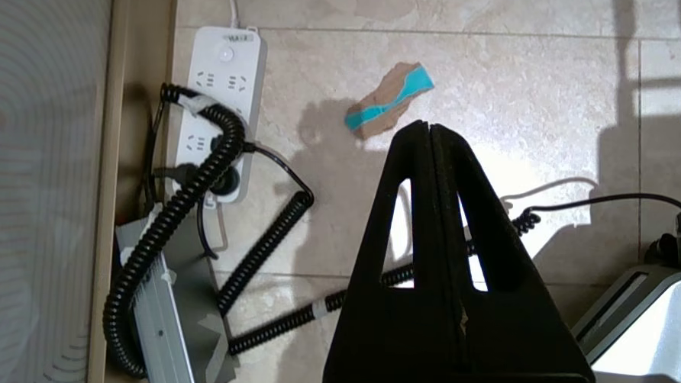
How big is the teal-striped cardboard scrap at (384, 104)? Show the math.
Actual size ≈ 13.1 cm
Opposite edges: (353, 133), (424, 68)
Size in pixels = √((424 - 353)² + (133 - 68)²) = 96 px
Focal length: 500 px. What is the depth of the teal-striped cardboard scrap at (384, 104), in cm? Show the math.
Depth = focal length × actual size / size in pixels = 500 × 13.1 / 96 = 68.2 cm
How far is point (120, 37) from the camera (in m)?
0.583
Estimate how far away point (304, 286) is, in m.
0.664
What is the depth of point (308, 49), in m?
0.683
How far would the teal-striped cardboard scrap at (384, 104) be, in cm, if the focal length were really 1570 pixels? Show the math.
Depth = focal length × actual size / size in pixels = 1570 × 13.1 / 96 = 214.2 cm
